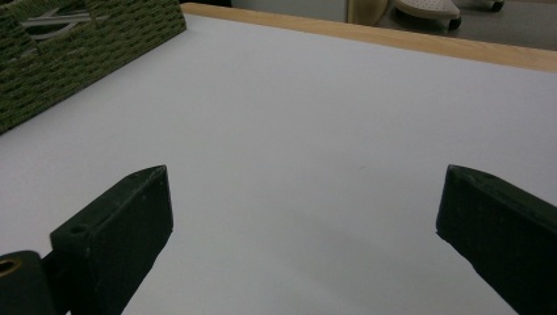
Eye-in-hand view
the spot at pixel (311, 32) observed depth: 47.5 cm
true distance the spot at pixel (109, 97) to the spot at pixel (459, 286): 44.1 cm
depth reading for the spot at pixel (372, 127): 28.9 cm
